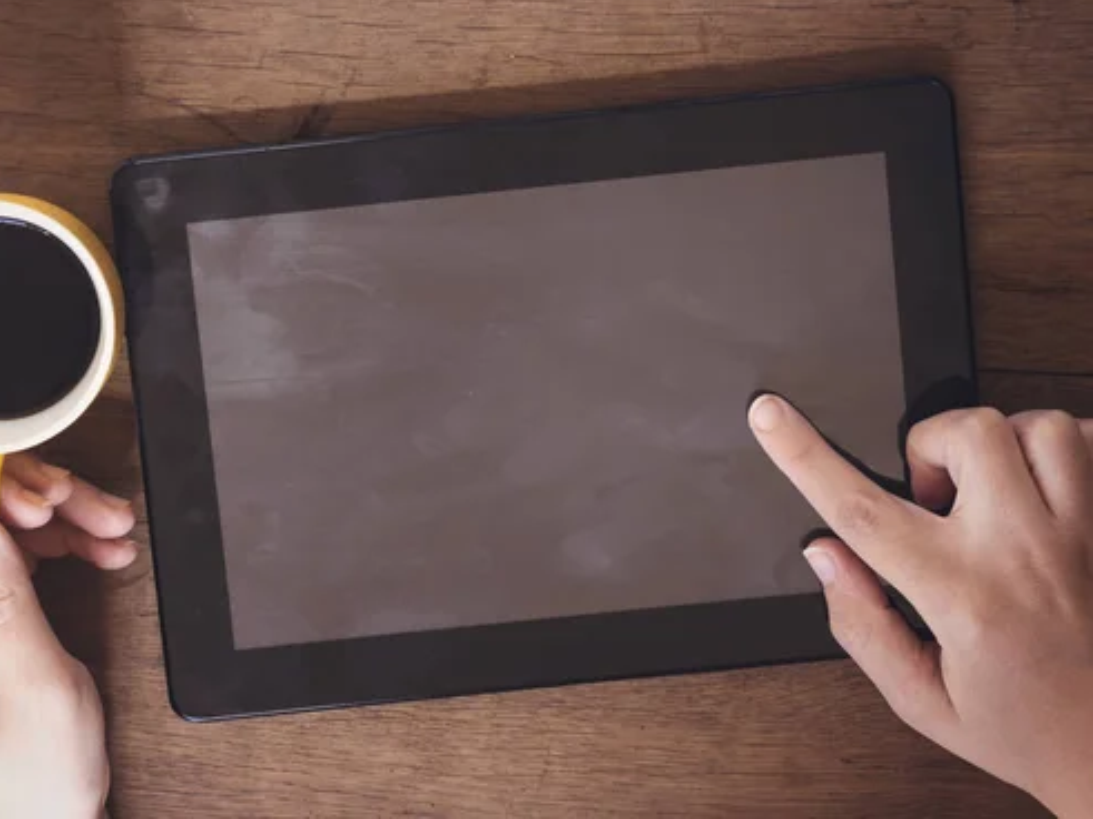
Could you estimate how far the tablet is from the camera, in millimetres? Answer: The depth at the tablet is 573 millimeters.
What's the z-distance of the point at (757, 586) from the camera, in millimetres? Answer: Along the camera's viewing axis, the point at (757, 586) is 576 millimeters out.
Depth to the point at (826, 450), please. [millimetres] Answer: Relative to the camera, the point at (826, 450) sits at a depth of 558 millimeters.
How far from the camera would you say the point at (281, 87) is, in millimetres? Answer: Looking through the camera, the point at (281, 87) is about 591 millimeters away.
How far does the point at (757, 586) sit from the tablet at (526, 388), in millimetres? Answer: As the crow flies, the tablet at (526, 388) to the point at (757, 586) is 94 millimeters.
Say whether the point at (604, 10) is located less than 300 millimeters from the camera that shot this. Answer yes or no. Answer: no
